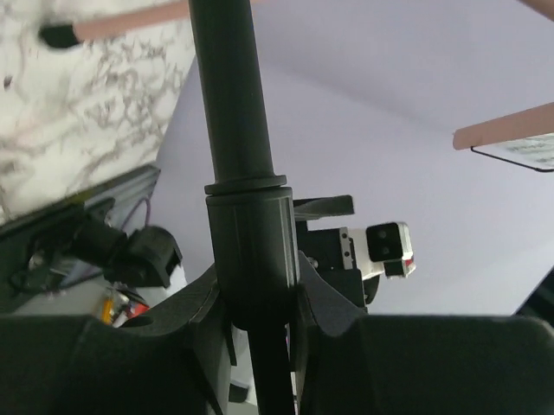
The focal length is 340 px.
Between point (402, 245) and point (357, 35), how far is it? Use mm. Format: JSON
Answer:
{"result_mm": 510}
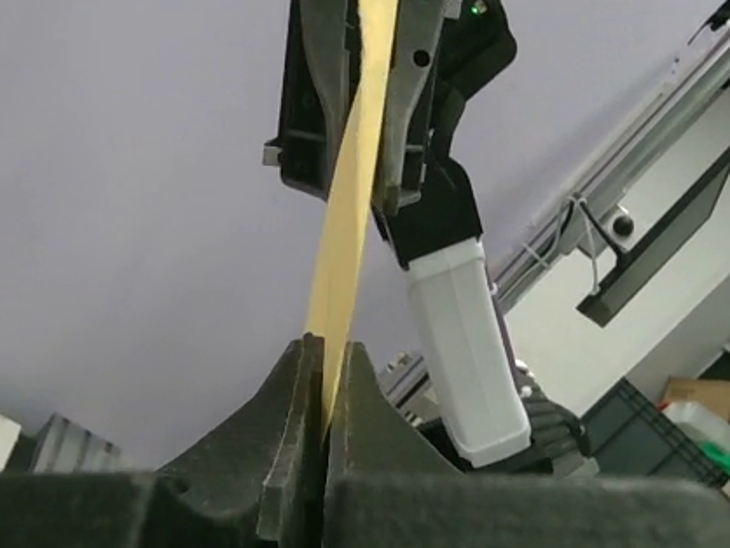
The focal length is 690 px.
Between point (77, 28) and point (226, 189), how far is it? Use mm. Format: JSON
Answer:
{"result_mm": 208}
